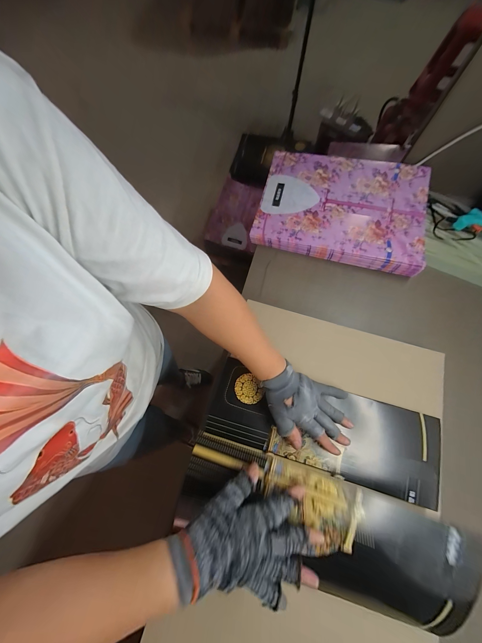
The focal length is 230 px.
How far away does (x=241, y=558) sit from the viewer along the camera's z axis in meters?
0.263

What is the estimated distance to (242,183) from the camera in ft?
4.417

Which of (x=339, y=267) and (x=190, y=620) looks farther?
(x=339, y=267)

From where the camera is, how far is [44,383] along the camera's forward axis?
6.95 inches

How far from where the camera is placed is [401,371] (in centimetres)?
43.5

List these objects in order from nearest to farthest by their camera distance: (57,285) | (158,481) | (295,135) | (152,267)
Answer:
(57,285)
(152,267)
(158,481)
(295,135)

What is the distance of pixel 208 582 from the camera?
0.829ft

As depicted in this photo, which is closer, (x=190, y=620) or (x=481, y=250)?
(x=190, y=620)

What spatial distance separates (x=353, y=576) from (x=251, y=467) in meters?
0.230

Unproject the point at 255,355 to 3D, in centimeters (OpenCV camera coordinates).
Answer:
(2.1, 5.0, 33.7)

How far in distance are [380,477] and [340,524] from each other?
128 mm

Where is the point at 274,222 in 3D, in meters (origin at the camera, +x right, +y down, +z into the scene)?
(0.083, -0.247, 0.582)

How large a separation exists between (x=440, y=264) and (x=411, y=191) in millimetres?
195

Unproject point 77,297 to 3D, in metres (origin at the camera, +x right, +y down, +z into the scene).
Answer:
(-0.133, -0.020, 0.190)

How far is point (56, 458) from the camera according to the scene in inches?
8.59

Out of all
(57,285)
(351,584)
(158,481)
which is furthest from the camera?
(158,481)

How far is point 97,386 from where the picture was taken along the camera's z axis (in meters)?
0.231

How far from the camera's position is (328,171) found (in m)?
0.617

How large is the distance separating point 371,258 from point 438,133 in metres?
0.320

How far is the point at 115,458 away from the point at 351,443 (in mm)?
488

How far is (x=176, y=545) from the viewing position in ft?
0.860

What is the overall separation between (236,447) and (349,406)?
8.70 inches
